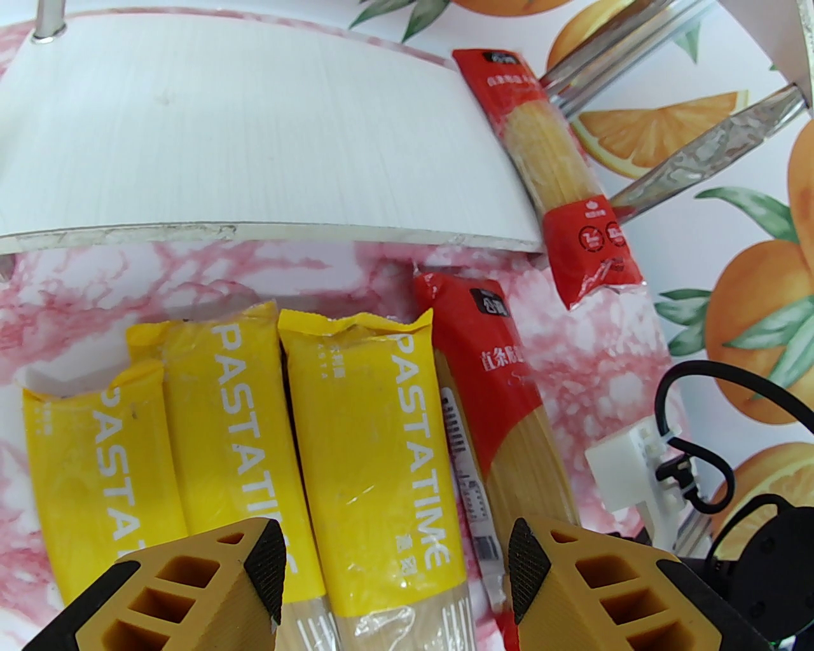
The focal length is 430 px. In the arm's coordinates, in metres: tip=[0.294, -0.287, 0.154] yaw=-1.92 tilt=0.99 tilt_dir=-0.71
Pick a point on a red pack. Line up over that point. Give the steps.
Red pack: at (589, 252)
Where the gripper would land: (276, 516)
Offset right in the image ~ 0.200 m
Offset up in the image ~ 0.171 m
Image right, in the arm's axes = (cos(yaw), sin(yaw)) = (cos(-1.92), sin(-1.92)) = (-0.342, -0.940)
Image up, in the arm's axes = (-sin(yaw), cos(yaw)) = (0.940, -0.342)
Move = offset right * image right + offset up * image up = 0.200 * (-0.342, -0.940) + 0.171 * (0.940, -0.342) = (0.092, -0.246) m
Target = tip + move = (0.294, -0.287) + (0.092, -0.246) = (0.386, -0.533) m
Distance to move = sqrt(0.092**2 + (-0.246)**2) = 0.263 m
Lined up before moving (within 0.02 m)? 0.263 >= 0.02, so no
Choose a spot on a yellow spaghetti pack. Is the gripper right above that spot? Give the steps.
Yellow spaghetti pack: at (369, 421)
Where the gripper would land: (276, 516)
Offset right in the image ~ 0.047 m
Offset up in the image ~ 0.048 m
Image right, in the arm's axes = (cos(yaw), sin(yaw)) = (cos(-1.92), sin(-1.92)) = (-0.342, -0.940)
Image up, in the arm's axes = (-sin(yaw), cos(yaw)) = (0.940, -0.342)
Move = offset right * image right + offset up * image up = 0.047 * (-0.342, -0.940) + 0.048 * (0.940, -0.342) = (0.029, -0.061) m
Target = tip + move = (0.294, -0.287) + (0.029, -0.061) = (0.323, -0.348) m
Distance to move = sqrt(0.029**2 + (-0.061)**2) = 0.068 m
Lined up (within 0.02 m)? 0.068 >= 0.02, so no
